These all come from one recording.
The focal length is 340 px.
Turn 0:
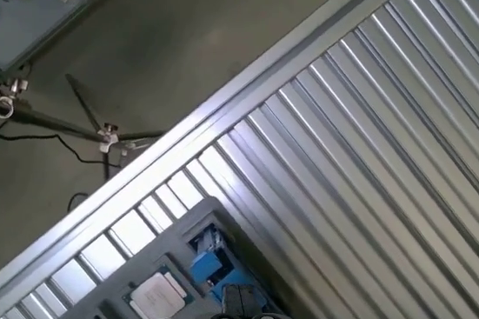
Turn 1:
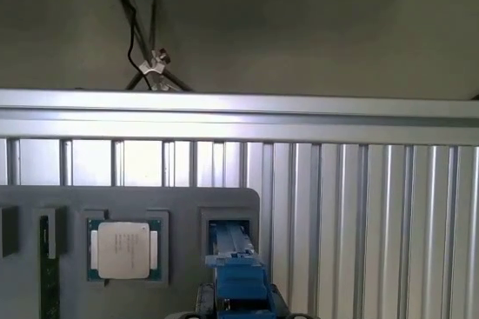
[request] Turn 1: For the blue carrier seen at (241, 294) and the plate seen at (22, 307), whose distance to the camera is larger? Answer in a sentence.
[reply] My answer is the plate.
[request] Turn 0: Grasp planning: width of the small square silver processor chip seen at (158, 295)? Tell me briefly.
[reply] About 4.8 centimeters across.
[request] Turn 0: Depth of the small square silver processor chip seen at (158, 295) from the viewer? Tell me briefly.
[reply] Maybe 31.9 centimeters.
